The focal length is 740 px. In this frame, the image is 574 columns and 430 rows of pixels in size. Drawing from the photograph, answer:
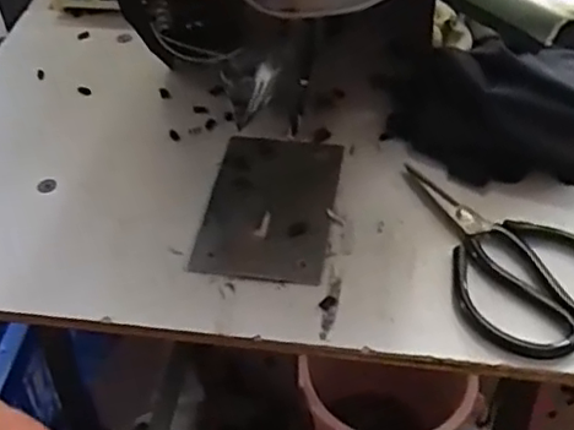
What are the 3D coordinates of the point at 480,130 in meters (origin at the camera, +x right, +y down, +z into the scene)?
(0.146, -0.064, 0.555)

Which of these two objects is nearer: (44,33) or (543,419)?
(44,33)

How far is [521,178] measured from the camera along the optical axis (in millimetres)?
558

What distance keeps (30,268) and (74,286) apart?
40 mm

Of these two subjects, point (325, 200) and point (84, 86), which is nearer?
point (325, 200)

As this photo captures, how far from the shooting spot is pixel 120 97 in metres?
0.65

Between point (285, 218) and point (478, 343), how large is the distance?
0.16m

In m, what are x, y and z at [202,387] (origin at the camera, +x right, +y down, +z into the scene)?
(-0.132, 0.271, 1.180)

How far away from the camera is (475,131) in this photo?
0.56m

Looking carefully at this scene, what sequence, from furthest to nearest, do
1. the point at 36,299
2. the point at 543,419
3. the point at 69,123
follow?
the point at 543,419 > the point at 69,123 > the point at 36,299

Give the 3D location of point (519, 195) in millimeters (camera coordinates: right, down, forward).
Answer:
(175, -15, 555)

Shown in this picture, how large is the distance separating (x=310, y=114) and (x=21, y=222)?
0.821 feet

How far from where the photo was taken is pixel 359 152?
1.960 feet

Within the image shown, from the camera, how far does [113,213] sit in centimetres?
56.0

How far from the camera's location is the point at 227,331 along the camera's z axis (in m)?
0.48

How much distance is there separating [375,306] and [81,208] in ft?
0.79

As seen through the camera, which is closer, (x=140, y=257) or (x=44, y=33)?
(x=140, y=257)

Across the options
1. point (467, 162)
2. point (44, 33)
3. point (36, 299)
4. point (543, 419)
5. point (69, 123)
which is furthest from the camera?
point (543, 419)

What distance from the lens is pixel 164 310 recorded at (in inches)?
19.30

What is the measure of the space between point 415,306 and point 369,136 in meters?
0.18

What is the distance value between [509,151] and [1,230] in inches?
15.16

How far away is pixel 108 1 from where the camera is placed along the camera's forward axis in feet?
2.36

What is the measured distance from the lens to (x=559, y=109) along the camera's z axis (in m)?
0.54
